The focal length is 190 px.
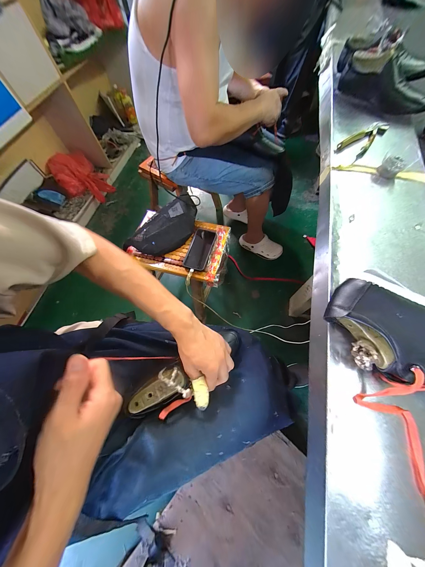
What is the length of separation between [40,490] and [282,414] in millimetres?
385

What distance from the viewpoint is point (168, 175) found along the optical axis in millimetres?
859

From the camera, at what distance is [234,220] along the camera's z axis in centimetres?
128.4

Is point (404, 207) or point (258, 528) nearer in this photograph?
point (404, 207)

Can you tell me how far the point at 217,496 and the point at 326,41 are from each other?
6.375 ft

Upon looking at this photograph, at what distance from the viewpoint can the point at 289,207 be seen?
4.295 feet

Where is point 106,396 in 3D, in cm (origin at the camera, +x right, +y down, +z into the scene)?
(-12.8, 13.5, 22.7)

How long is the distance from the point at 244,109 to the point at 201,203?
81.7cm

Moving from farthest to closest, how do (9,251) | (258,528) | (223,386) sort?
(258,528) → (223,386) → (9,251)

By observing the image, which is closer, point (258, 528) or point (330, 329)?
point (330, 329)

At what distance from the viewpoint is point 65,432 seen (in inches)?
7.90

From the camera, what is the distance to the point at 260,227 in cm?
105.3

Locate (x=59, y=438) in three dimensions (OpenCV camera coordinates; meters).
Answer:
(-0.161, 0.162, 0.198)

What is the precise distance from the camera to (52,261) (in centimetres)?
27.7

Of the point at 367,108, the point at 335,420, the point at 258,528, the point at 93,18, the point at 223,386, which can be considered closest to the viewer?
the point at 335,420

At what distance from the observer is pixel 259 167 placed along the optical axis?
2.528 feet

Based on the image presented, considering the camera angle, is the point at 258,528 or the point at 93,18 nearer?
the point at 258,528

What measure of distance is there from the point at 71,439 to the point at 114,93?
7.458 feet

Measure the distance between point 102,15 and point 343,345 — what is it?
6.097ft

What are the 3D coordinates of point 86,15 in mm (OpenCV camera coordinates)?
(-703, -1487, 1050)

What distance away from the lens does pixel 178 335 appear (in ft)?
1.129

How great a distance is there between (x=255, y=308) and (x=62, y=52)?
1.787 meters

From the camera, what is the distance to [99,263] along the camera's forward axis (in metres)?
0.311
